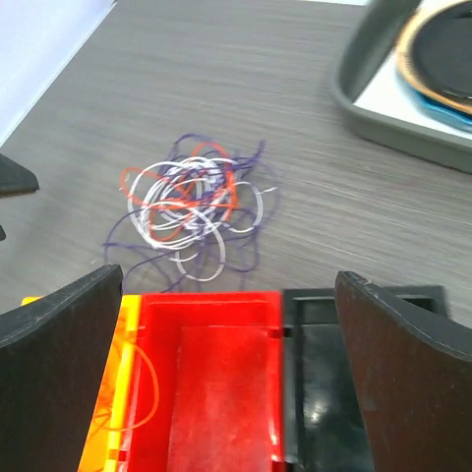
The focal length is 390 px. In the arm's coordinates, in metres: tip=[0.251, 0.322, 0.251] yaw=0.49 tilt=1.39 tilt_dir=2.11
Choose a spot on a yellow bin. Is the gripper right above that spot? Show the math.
Yellow bin: pixel (101, 446)
Spot straight below the gripper: (281, 360)
Offset right in the picture ≈ -0.138 m
Offset up in the picture ≈ -0.057 m
Picture right, in the arm's axes = (cos(yaw), sin(yaw)) = (cos(0.49), sin(0.49)) = (0.882, 0.471)
Picture up, in the arm's axes = (-sin(yaw), cos(yaw)) = (-0.471, 0.882)
Move = offset right * picture right + offset up * picture up = -0.138 * (0.882, 0.471) + (-0.057) * (-0.471, 0.882) = (-0.095, -0.115) m
New position = tip + move = (0.251, 0.322) + (-0.095, -0.115) = (0.156, 0.207) m
Distance to move = sqrt((-0.095)^2 + (-0.115)^2) = 0.149 m
Lined up (within 0.02 m)? 0.149 >= 0.02, so no
